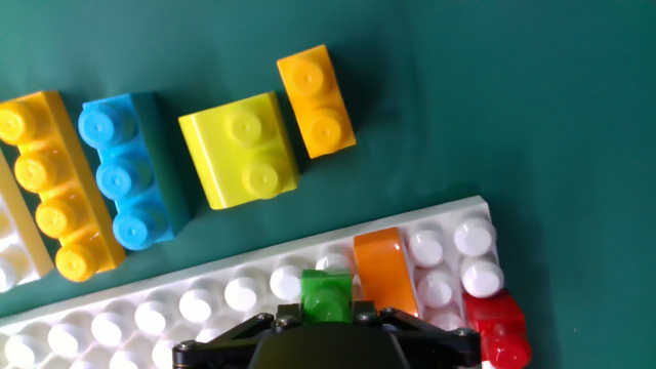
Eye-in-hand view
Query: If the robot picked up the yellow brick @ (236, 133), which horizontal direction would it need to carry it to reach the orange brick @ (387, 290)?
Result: right
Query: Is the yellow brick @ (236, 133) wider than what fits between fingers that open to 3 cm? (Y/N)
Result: Y
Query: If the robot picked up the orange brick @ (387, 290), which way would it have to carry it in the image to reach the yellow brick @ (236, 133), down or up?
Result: up
